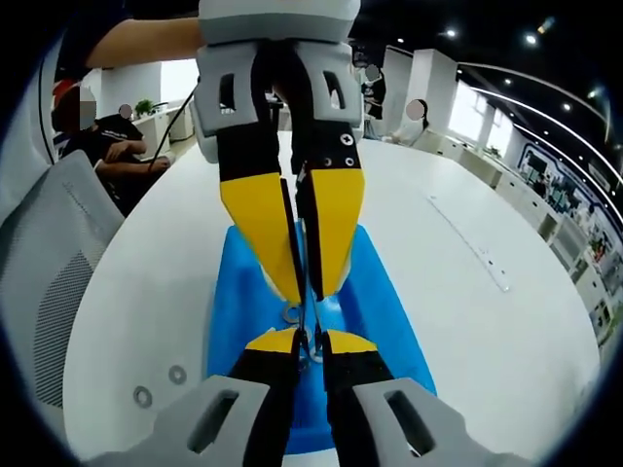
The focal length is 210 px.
Comparing the point at (170,316) with the point at (148,253), the object at greater depth is the point at (148,253).
The actual distance between the point at (183,354) and the point at (245,311) is close to 6.9 centimetres.
The depth at the point at (183,354) is 12.3 centimetres.
The camera is separated from the point at (188,339) by 13.5 centimetres.
Going straight from the point at (314,101) to the point at (148,253) covers 24.8 centimetres.
